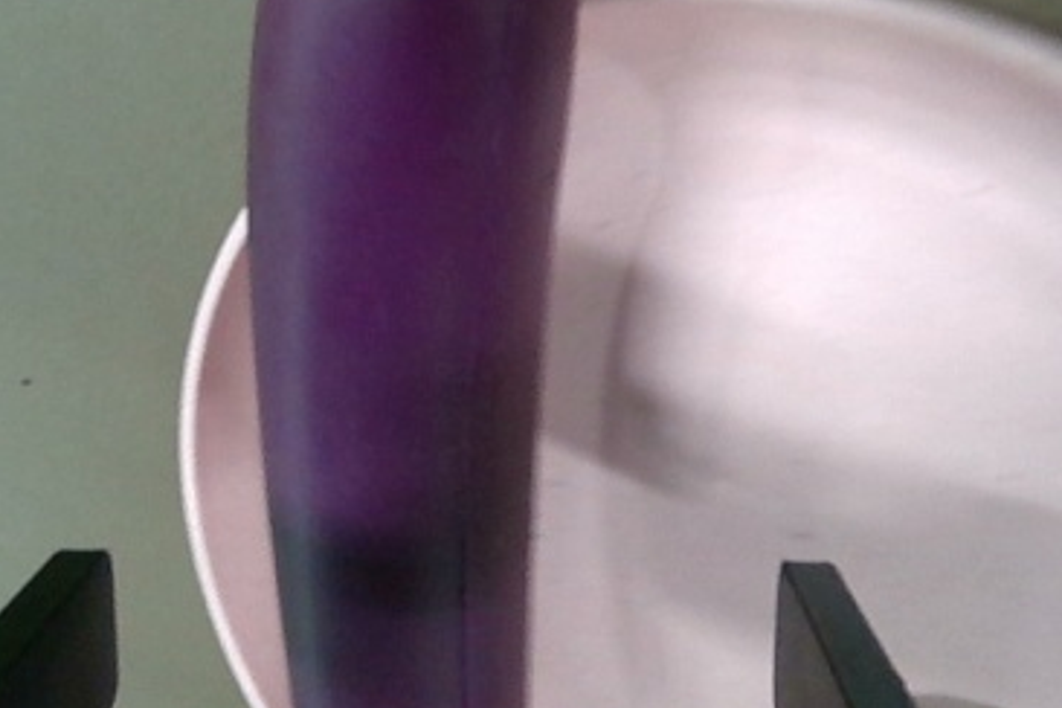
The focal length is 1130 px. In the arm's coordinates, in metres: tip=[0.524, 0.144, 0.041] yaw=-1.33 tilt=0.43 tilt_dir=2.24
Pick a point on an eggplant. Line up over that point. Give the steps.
Eggplant: pixel (407, 335)
Spot straight below the gripper: (446, 626)
Gap right in the image ≈ 0.008 m (as if seen from straight overhead; perspective puts the point's pixel left of the landing spot)
Gap up in the image ≈ 0.054 m
Image right, in the arm's axes = (cos(yaw), sin(yaw)) = (cos(-1.33), sin(-1.33)) = (0.238, -0.971)
Image up, in the arm's axes = (-sin(yaw), cos(yaw)) = (0.971, 0.238)
Move = gap right * image right + gap up * image up = 0.008 * (0.238, -0.971) + 0.054 * (0.971, 0.238) = (0.054, 0.005) m
New position = tip + move = (0.524, 0.144) + (0.054, 0.005) = (0.578, 0.149) m
Length of the move = sqrt(0.054^2 + 0.005^2) = 0.054 m
Already lined up (within 0.02 m)? 0.054 >= 0.02, so no
